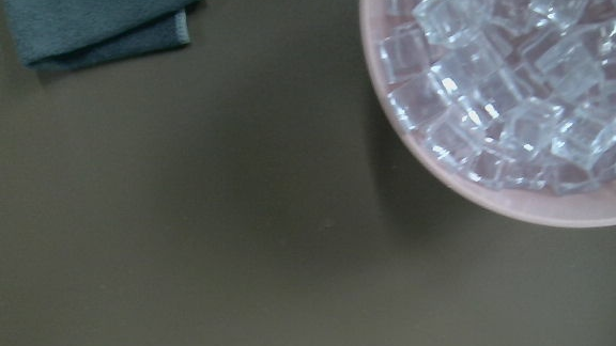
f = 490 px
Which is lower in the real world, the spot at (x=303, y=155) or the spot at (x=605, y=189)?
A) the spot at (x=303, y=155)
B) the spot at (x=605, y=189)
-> A)
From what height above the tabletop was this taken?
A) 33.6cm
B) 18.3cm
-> A)
